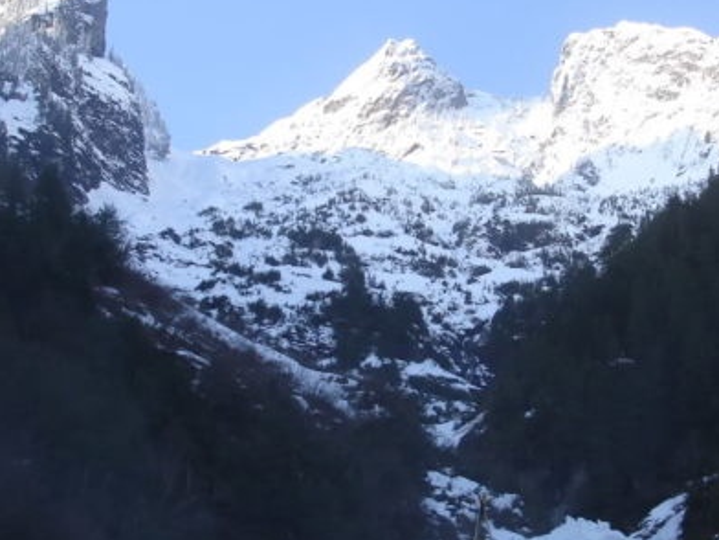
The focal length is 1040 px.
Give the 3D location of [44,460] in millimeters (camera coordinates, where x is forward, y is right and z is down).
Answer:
(33165, -9776, 5947)

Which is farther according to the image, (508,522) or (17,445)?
(508,522)

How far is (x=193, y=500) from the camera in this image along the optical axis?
126 ft

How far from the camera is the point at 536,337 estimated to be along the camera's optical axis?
6789cm

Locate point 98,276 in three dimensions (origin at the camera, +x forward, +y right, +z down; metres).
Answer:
(55.18, -13.45, 0.37)

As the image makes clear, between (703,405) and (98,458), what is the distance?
89.0 feet

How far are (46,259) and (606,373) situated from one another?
90.9 ft

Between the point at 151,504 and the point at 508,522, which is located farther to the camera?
the point at 508,522

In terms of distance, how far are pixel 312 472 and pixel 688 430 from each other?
17152 mm

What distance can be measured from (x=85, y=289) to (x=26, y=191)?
43.4 feet

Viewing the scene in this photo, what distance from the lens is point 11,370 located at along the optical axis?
116 ft

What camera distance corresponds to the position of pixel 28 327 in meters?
41.1

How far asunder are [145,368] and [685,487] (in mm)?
22696

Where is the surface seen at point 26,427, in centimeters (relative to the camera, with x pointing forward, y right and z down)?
(3366, -1047, 498)

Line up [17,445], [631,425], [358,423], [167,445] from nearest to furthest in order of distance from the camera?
[17,445], [167,445], [631,425], [358,423]

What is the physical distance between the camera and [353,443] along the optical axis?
2242 inches

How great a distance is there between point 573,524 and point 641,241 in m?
32.3

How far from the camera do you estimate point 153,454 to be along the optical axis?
1510 inches

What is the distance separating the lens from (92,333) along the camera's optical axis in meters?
41.9

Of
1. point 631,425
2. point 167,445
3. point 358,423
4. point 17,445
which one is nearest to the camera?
point 17,445

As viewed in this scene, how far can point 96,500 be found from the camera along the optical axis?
33.7m

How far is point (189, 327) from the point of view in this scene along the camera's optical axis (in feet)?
204
